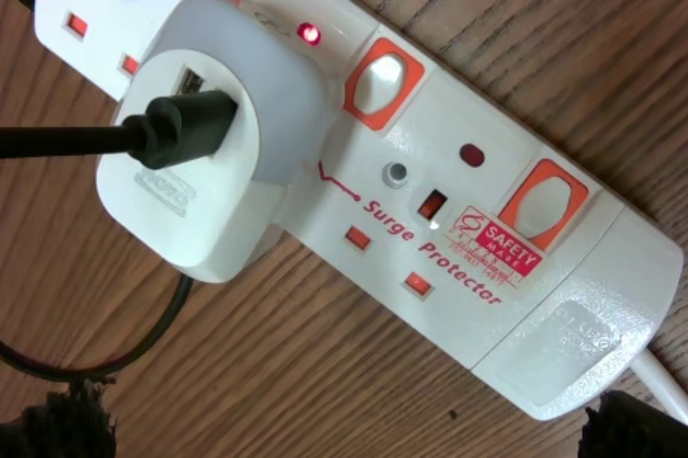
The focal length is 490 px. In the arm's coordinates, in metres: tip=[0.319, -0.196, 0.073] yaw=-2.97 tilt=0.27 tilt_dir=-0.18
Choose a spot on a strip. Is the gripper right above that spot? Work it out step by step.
Strip: pixel (484, 251)
Going straight down, the gripper lands at: (407, 292)
Gap right in the picture: about 0.021 m
Gap up in the picture: about 0.016 m
Picture right, in the arm's axes = (cos(yaw), sin(yaw)) = (cos(-2.97), sin(-2.97)) = (-0.985, -0.171)
Picture up, in the arm's axes = (-sin(yaw), cos(yaw)) = (0.171, -0.985)
Move = gap right * picture right + gap up * picture up = 0.021 * (-0.985, -0.171) + 0.016 * (0.171, -0.985) = (-0.018, -0.019) m
Goal = tip + move = (0.319, -0.196) + (-0.018, -0.019) = (0.301, -0.215) m
Length of the move = sqrt((-0.018)^2 + (-0.019)^2) = 0.026 m
Lined up (within 0.02 m)? 0.026 >= 0.02, so no
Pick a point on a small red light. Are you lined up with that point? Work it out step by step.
Small red light: pixel (310, 34)
Going straight down, the gripper lands at: (407, 292)
Gap right in the picture: about -0.029 m
Gap up in the picture: about 0.072 m
Picture right, in the arm's axes = (cos(yaw), sin(yaw)) = (cos(-2.97), sin(-2.97)) = (-0.985, -0.171)
Picture up, in the arm's axes = (-sin(yaw), cos(yaw)) = (0.171, -0.985)
Move = gap right * picture right + gap up * picture up = -0.029 * (-0.985, -0.171) + 0.072 * (0.171, -0.985) = (0.041, -0.066) m
Goal = tip + move = (0.319, -0.196) + (0.041, -0.066) = (0.360, -0.262) m
Length of the move = sqrt(0.041^2 + (-0.066)^2) = 0.078 m
Lined up (within 0.02 m)? 0.078 >= 0.02, so no
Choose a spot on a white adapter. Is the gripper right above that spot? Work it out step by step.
White adapter: pixel (200, 210)
Going straight down, the gripper lands at: (407, 292)
Gap right in the picture: about -0.044 m
Gap up in the picture: about 0.032 m
Picture right, in the arm's axes = (cos(yaw), sin(yaw)) = (cos(-2.97), sin(-2.97)) = (-0.985, -0.171)
Picture up, in the arm's axes = (-sin(yaw), cos(yaw)) = (0.171, -0.985)
Move = gap right * picture right + gap up * picture up = -0.044 * (-0.985, -0.171) + 0.032 * (0.171, -0.985) = (0.049, -0.024) m
Goal = tip + move = (0.319, -0.196) + (0.049, -0.024) = (0.368, -0.220) m
Length of the move = sqrt(0.049^2 + (-0.024)^2) = 0.055 m
Lined up (within 0.02 m)? 0.055 >= 0.02, so no
